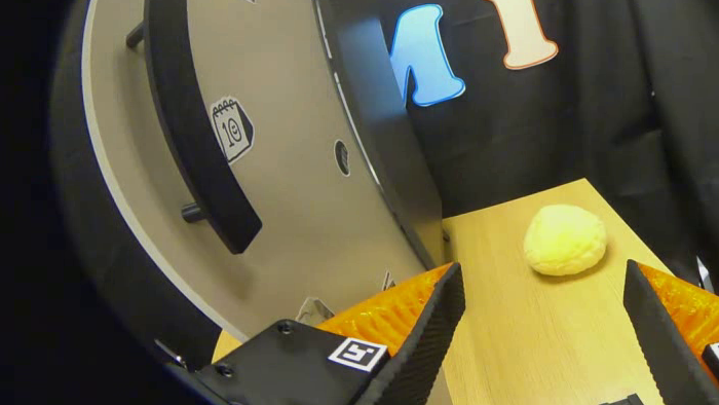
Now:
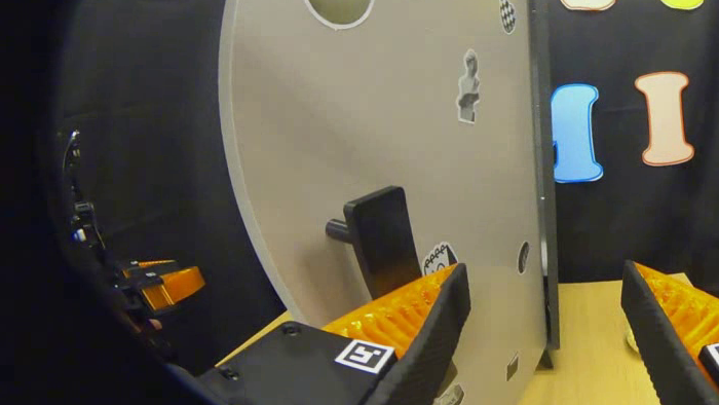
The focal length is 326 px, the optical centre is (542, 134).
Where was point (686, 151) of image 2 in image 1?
[549, 48]
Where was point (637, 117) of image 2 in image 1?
[489, 25]
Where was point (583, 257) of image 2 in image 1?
[470, 180]
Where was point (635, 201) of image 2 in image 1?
[509, 111]
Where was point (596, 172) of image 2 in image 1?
[457, 87]
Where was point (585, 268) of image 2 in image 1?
[475, 192]
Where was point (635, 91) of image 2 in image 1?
[482, 1]
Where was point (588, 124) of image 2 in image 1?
[438, 42]
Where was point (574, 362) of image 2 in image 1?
[481, 291]
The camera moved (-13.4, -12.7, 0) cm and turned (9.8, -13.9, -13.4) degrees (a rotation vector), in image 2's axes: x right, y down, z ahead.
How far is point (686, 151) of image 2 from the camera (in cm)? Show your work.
Same point in image 1: (549, 48)
Lens distortion: too large to triangulate
Depth by eye ≈ 87.8 cm
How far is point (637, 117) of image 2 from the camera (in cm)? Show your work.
Same point in image 1: (489, 25)
Lens distortion: too large to triangulate
Depth by eye ≈ 84.7 cm
